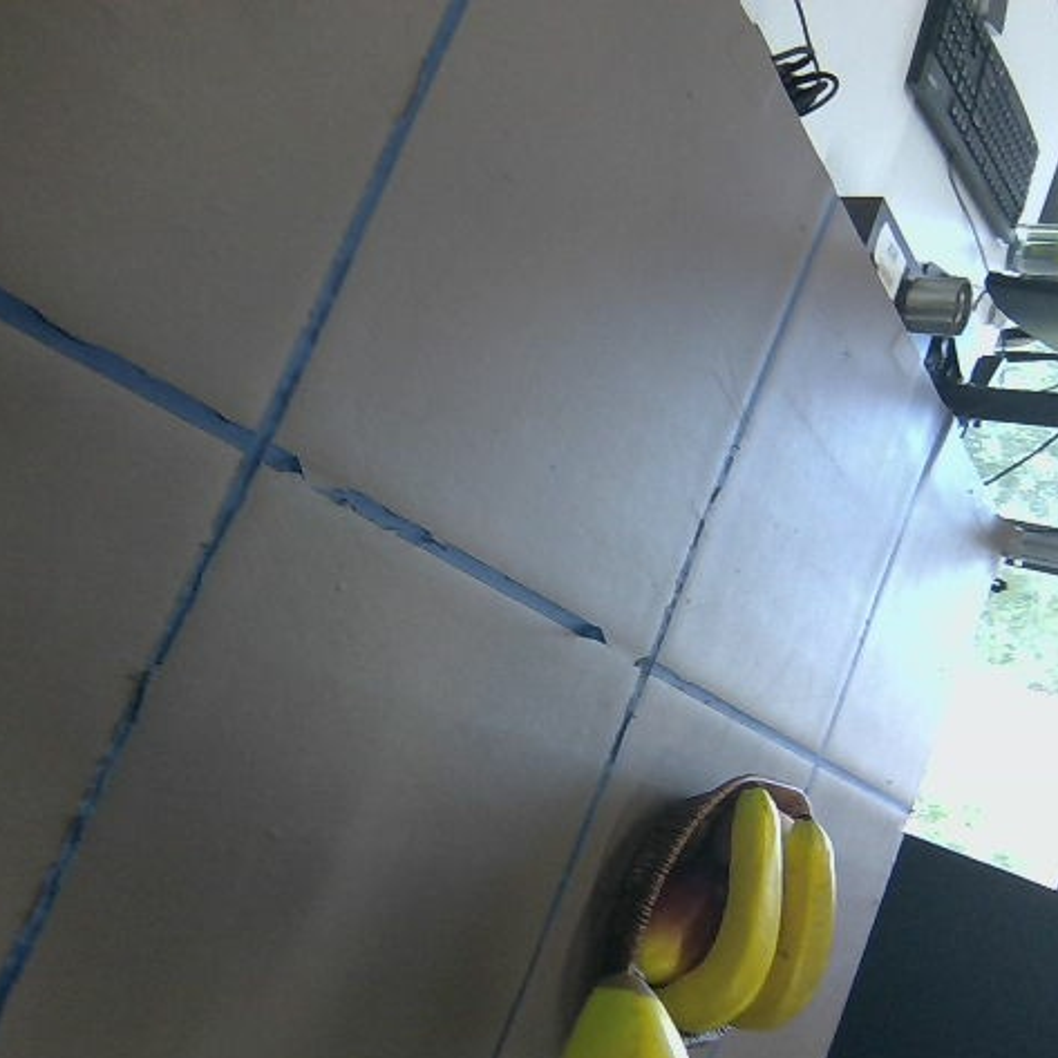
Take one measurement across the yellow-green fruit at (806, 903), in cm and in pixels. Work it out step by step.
Physical span ~ 15.1 cm
Edges: (772, 1027), (826, 835)
Span in pixels = sqrt((826 - 772)**2 + (1027 - 835)**2) = 199 px
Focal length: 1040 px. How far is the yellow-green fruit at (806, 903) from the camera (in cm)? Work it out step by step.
Depth = focal length * physical span / span in pixels = 1040 * 15.1 / 199 = 78.9 cm
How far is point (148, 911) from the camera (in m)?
0.459
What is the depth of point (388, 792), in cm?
56.3
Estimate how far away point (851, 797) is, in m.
1.152
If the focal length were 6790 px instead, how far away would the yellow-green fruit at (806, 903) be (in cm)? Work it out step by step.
Depth = focal length * physical span / span in pixels = 6790 * 15.1 / 199 = 515.2 cm
